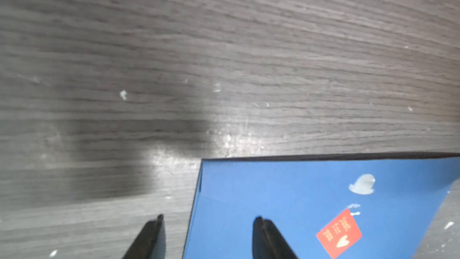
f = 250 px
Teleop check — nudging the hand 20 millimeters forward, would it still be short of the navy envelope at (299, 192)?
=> yes
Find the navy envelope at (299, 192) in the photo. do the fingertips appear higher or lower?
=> lower
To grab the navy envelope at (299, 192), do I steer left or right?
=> right
